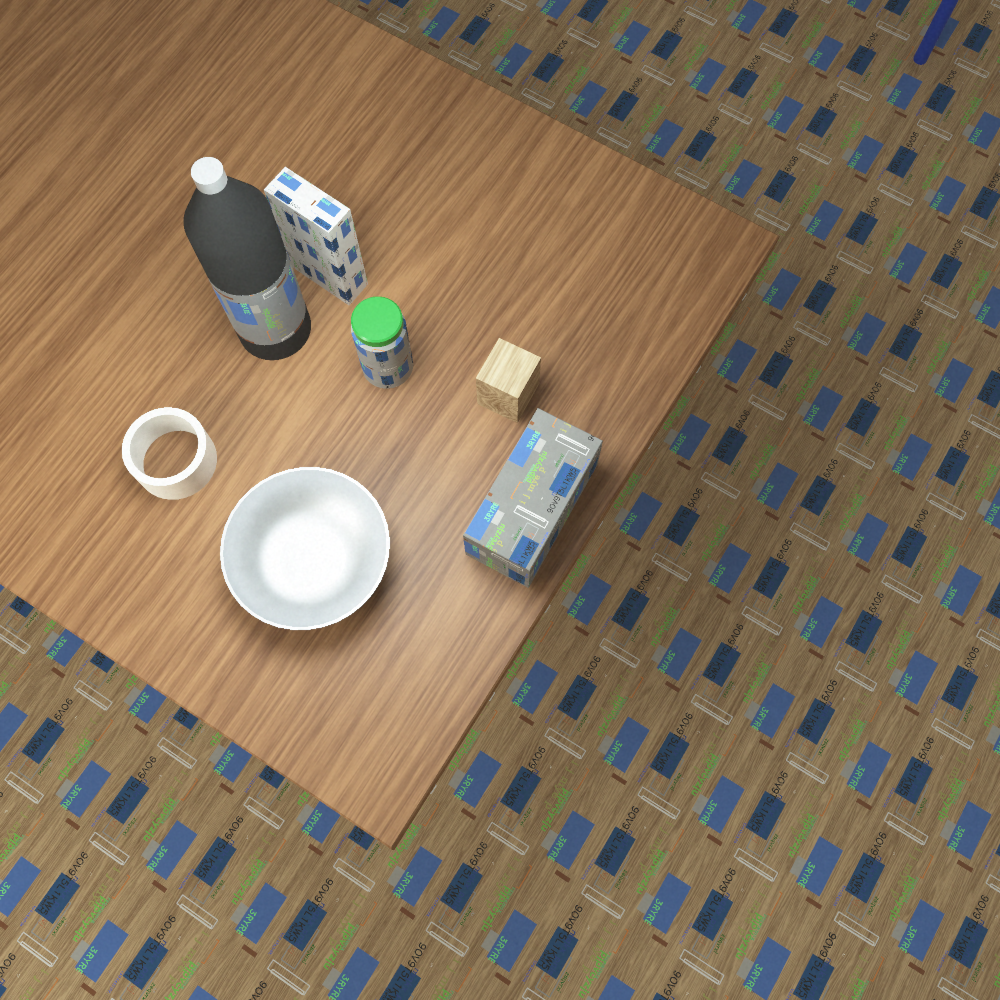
the block near column 508, row 380 distance from viewpoint: 1.21 m
camera range to the point at column 559, row 859: 1.76 m
lens-to-point at column 303, row 185 distance: 1.18 m
distance between the block near column 508, row 380 and the jar near column 382, row 342: 0.15 m
the bowl near column 304, row 548 observed depth: 1.21 m
the jar near column 382, row 342 z-depth: 1.17 m
farther object (the point at column 949, row 213 | the point at column 326, row 625): the point at column 949, row 213
